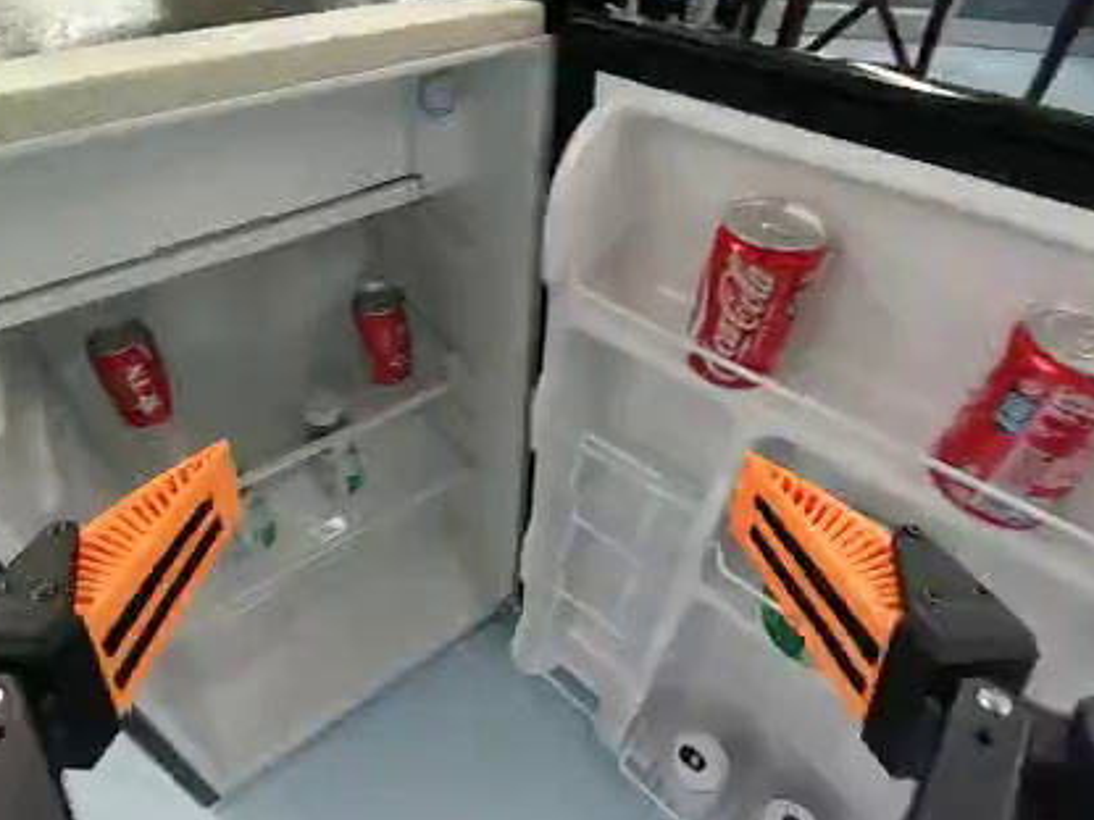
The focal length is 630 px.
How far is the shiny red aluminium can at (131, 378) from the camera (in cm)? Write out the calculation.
Actual span ≈ 10.8 cm
Edges: (114, 327), (148, 426)
Apparent span = √((148 - 114)² + (426 - 327)²) = 105 px
Depth = focal length · actual span / apparent span = 630 · 10.8 / 105 = 64.8 cm
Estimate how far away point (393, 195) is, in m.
0.530
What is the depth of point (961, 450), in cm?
30.7
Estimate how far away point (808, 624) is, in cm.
14.3
